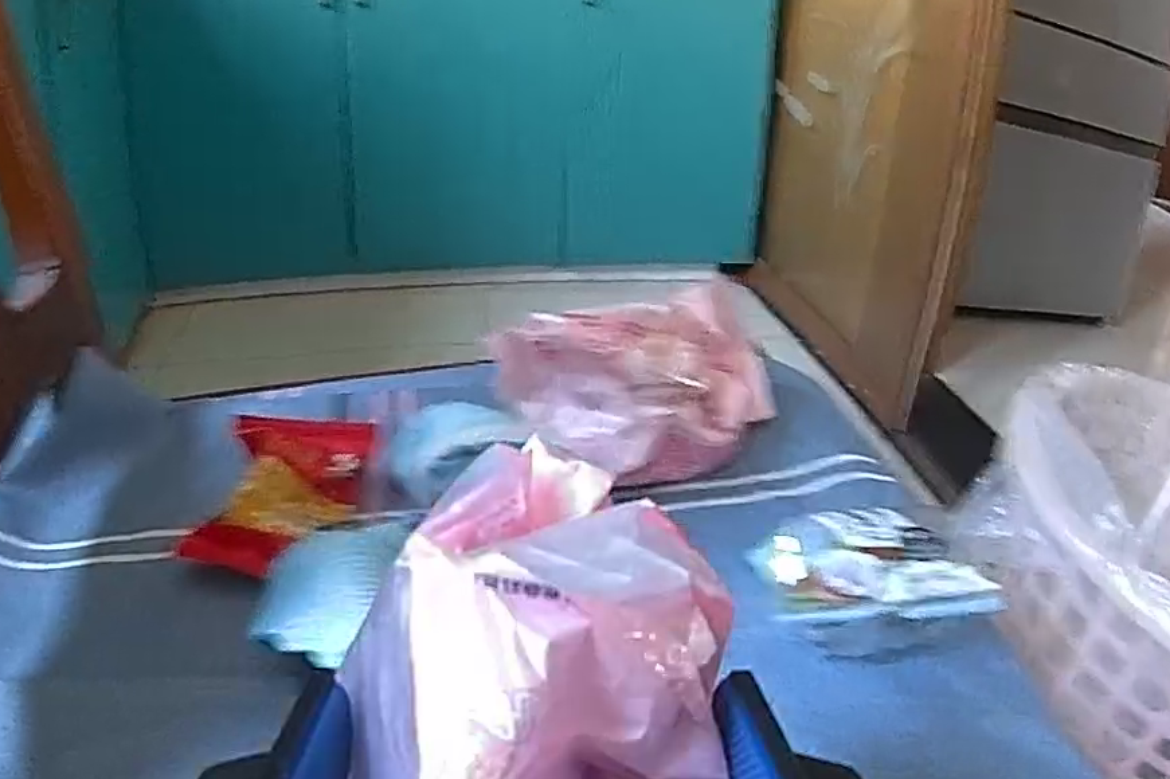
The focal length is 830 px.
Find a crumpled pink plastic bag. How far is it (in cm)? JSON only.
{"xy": [546, 764], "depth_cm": 9.0}
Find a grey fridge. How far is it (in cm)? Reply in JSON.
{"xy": [1083, 92], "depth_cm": 135.2}
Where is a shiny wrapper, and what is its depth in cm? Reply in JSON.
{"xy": [869, 575], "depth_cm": 25.5}
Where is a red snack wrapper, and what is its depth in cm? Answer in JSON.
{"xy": [280, 496], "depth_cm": 32.9}
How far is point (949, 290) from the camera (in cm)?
109.9
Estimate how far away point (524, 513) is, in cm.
12.0
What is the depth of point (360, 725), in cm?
10.5
